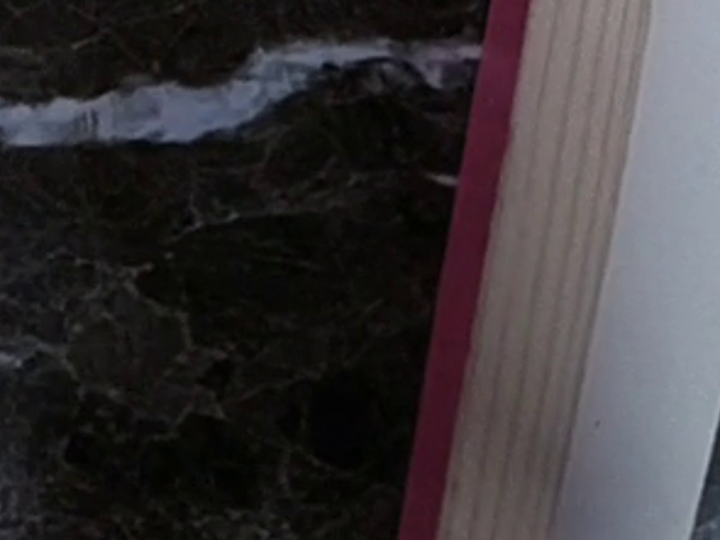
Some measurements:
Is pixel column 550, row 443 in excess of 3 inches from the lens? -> yes
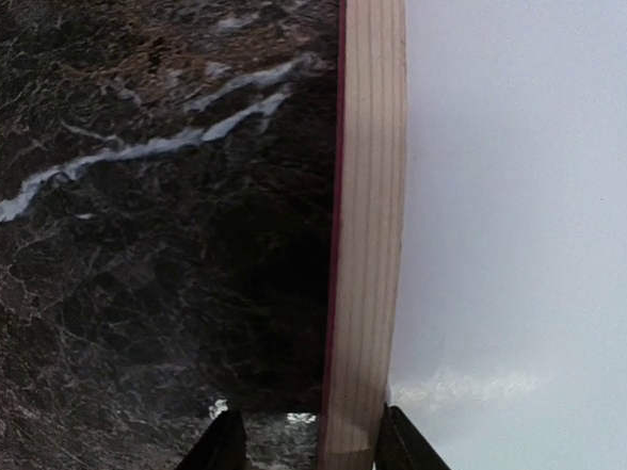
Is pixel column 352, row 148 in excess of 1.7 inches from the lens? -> yes
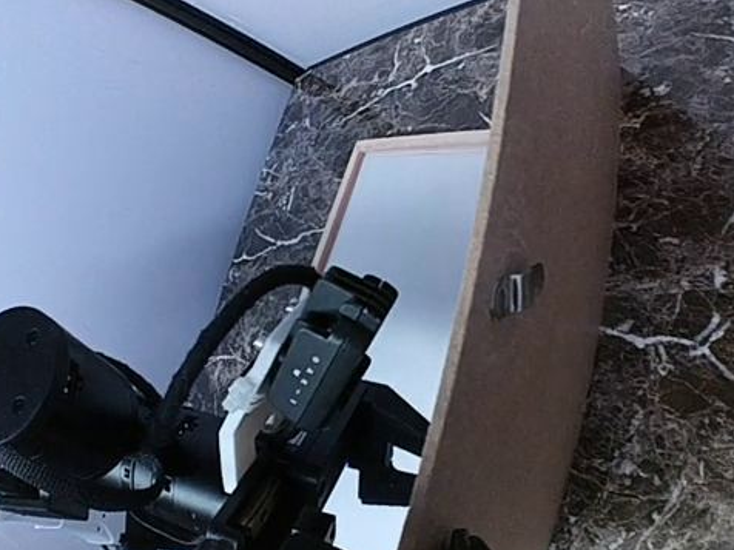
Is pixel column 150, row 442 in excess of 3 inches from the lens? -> yes
